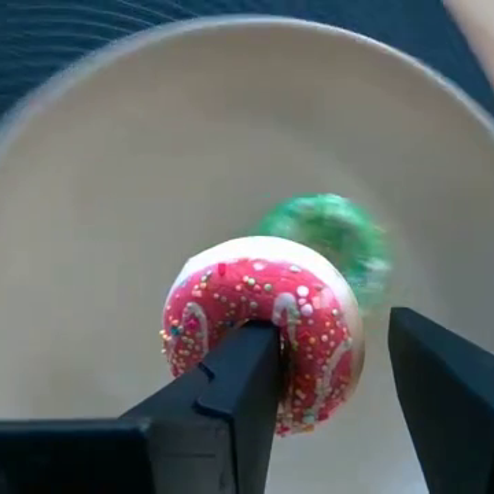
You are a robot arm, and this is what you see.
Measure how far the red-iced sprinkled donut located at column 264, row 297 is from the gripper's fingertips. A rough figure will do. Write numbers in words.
one inch
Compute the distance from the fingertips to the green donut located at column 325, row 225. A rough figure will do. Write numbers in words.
two inches
